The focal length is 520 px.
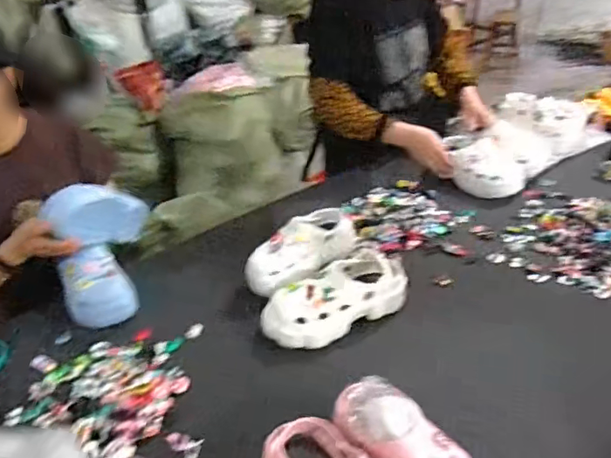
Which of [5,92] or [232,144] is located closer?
[5,92]

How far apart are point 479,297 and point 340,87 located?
625mm

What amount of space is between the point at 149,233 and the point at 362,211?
1.912ft

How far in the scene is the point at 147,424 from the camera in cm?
80.2

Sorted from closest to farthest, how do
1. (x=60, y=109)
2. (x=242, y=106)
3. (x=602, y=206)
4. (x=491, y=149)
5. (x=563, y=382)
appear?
(x=563, y=382)
(x=602, y=206)
(x=491, y=149)
(x=242, y=106)
(x=60, y=109)

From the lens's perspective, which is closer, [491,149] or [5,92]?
[5,92]

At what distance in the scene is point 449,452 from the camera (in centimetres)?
65.2

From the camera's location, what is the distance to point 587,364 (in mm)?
936

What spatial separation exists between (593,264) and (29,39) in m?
2.42

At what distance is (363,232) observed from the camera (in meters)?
1.14

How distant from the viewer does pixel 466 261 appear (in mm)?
1079

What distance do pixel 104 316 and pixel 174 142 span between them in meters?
1.33

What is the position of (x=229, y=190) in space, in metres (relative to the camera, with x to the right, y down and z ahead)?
(-0.302, -0.152, 2.057)

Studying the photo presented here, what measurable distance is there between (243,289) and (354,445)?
42.5 cm

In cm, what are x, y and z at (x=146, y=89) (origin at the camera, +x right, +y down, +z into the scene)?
(-75.5, -65.9, 244.0)

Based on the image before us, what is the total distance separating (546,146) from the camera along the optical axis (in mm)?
1290

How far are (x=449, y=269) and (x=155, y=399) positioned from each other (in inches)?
24.34

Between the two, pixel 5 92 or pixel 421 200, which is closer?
pixel 5 92

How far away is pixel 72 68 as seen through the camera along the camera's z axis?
2512mm

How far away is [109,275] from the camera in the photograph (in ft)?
3.32

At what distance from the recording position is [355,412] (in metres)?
0.68

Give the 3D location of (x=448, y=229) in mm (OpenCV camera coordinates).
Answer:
(320, 1, 1156)

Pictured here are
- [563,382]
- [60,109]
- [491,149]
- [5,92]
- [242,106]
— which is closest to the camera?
[563,382]
